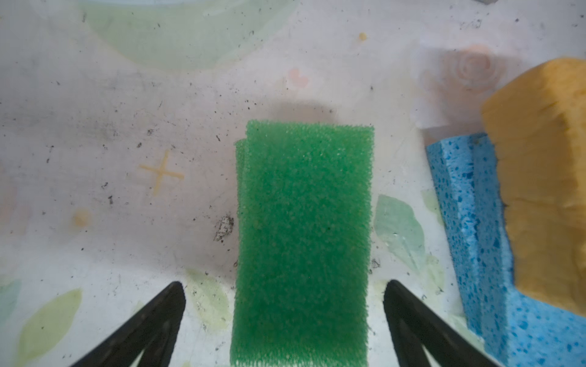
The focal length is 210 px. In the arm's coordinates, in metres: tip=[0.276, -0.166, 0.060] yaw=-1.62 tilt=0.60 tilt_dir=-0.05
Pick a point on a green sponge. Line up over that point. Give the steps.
Green sponge: pixel (304, 167)
Spot straight below the gripper: (284, 265)
Gap right in the image ≈ 0.010 m
Gap up in the image ≈ 0.057 m
Image right, in the arm's axes = (cos(yaw), sin(yaw)) = (cos(-1.62), sin(-1.62)) = (-0.049, -0.999)
Image up, in the arm's axes = (-sin(yaw), cos(yaw)) = (0.999, -0.049)
Move = gap right × image right + gap up × image up = 0.010 × (-0.049, -0.999) + 0.057 × (0.999, -0.049) = (0.056, -0.013) m
New position = tip + move = (0.276, -0.166) + (0.056, -0.013) = (0.332, -0.179) m
Distance to move = √(0.056² + (-0.013)²) = 0.057 m
Lined up to begin with (within 0.02 m)? 0.057 ≥ 0.02, so no
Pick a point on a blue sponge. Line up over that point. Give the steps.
Blue sponge: pixel (519, 319)
Spot straight below the gripper: (284, 265)
Gap right in the image ≈ 0.129 m
Gap up in the image ≈ -0.020 m
Image right, in the arm's axes = (cos(yaw), sin(yaw)) = (cos(-1.62), sin(-1.62)) = (-0.049, -0.999)
Image up, in the arm's axes = (-sin(yaw), cos(yaw)) = (0.999, -0.049)
Move = gap right × image right + gap up × image up = 0.129 × (-0.049, -0.999) + (-0.020) × (0.999, -0.049) = (-0.026, -0.128) m
New position = tip + move = (0.276, -0.166) + (-0.026, -0.128) = (0.250, -0.294) m
Distance to move = √((-0.026)² + (-0.128)²) = 0.131 m
Lined up to begin with (within 0.02 m)? 0.131 ≥ 0.02, so no
